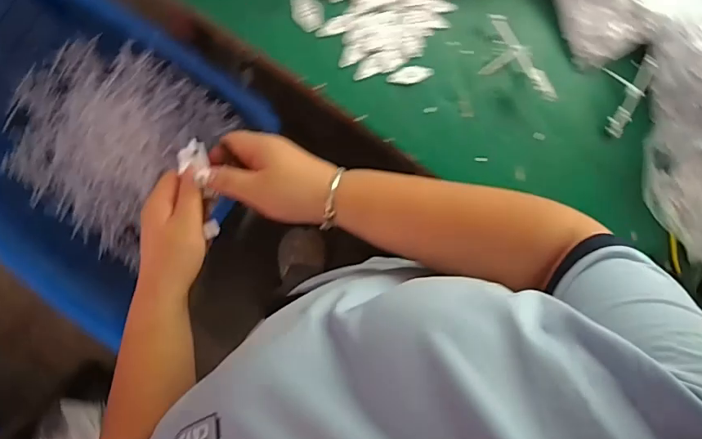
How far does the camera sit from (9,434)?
114.1cm

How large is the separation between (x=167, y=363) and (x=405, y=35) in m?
0.521

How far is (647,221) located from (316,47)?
650 millimetres

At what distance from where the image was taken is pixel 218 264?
147.9 centimetres

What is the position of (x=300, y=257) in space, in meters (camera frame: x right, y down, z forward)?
(-0.134, 0.101, 1.349)

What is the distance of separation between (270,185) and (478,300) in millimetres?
205

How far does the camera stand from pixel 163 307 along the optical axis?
415mm

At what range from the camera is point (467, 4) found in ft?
2.263

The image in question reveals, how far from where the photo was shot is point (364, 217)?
40.8 cm

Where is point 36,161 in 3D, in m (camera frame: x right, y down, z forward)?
(-0.909, -0.160, 1.249)

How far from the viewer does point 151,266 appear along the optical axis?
1.355 ft

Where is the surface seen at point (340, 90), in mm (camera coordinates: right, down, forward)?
(-12, -173, 666)

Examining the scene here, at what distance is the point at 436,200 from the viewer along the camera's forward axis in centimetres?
38.6

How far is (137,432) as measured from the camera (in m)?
0.394

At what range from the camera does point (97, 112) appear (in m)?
1.043
